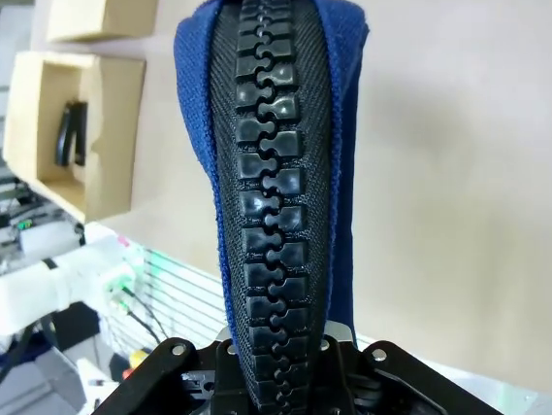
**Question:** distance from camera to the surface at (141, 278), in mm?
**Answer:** 768 millimeters.

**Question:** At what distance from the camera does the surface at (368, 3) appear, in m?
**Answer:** 0.302 meters.

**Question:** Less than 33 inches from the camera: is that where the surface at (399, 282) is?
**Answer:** Yes.

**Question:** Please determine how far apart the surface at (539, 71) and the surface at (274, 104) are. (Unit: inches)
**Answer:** 12.2 inches.

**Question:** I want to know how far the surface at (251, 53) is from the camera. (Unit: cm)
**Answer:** 6.9 centimeters.

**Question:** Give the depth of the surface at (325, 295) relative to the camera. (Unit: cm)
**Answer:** 7.9 centimeters.

